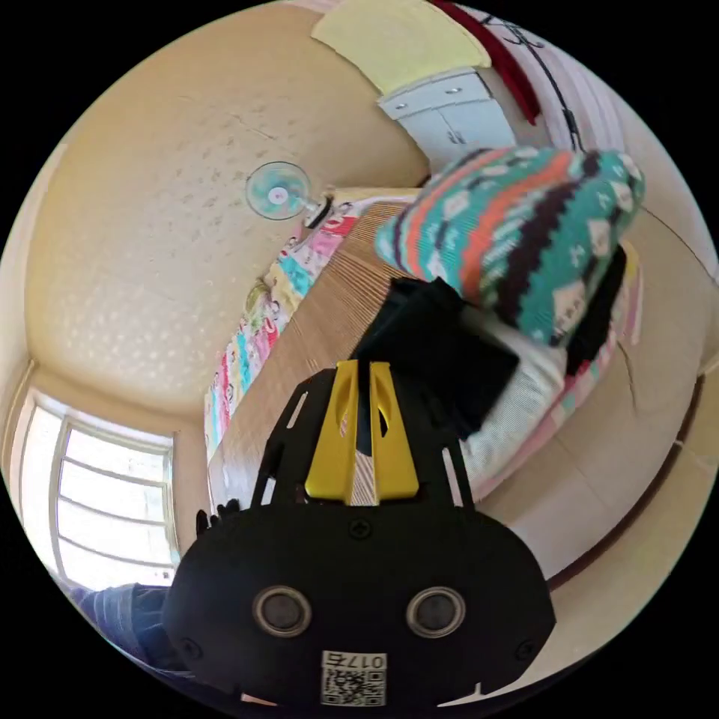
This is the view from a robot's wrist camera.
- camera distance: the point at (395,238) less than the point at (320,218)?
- Yes
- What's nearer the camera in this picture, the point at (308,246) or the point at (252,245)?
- The point at (308,246)
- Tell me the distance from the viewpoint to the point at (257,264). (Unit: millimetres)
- 1496 mm
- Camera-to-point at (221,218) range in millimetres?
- 1109 mm
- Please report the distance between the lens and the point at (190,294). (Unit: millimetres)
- 1352 mm
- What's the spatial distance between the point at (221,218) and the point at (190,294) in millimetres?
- 675 mm
